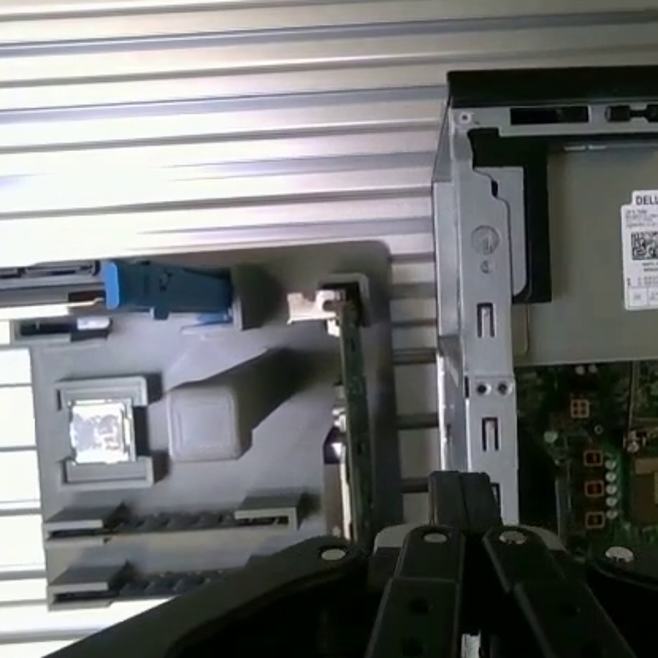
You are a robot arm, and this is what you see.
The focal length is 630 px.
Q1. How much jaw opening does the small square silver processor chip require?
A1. Approximately 4cm.

